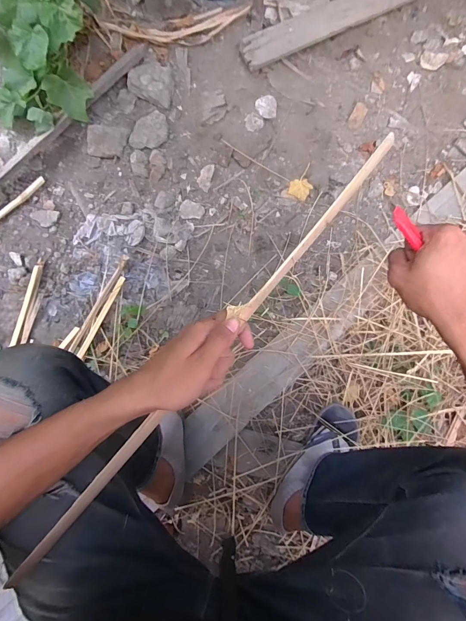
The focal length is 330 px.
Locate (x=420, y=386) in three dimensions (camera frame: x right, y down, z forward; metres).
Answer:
(0.448, 0.182, 0.769)

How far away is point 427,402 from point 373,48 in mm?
990

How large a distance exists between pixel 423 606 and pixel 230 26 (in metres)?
1.292

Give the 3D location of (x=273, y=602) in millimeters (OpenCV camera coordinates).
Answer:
(52, 375, 420)

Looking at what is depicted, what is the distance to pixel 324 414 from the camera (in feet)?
2.517

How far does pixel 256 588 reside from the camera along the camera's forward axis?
1.455ft

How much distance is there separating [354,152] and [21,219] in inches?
37.39

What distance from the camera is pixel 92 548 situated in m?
0.391

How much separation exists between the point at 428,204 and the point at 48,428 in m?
1.016

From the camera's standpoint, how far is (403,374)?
2.580 feet

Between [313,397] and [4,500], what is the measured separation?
0.655 metres

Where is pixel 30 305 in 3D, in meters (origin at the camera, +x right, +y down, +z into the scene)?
(-0.518, -0.012, 0.864)

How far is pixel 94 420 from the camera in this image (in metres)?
0.298

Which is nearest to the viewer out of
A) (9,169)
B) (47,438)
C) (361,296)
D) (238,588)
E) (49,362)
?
(47,438)

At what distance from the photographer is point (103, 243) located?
36.38 inches

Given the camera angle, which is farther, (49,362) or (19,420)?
(49,362)

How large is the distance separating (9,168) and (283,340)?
34.35 inches

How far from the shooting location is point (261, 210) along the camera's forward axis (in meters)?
0.927

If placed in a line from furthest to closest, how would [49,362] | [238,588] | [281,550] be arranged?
[281,550], [238,588], [49,362]

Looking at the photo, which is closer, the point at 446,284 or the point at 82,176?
the point at 446,284

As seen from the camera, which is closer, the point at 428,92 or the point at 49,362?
the point at 49,362

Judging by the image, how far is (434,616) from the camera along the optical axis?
1.009 feet

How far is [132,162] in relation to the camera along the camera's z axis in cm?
95.4
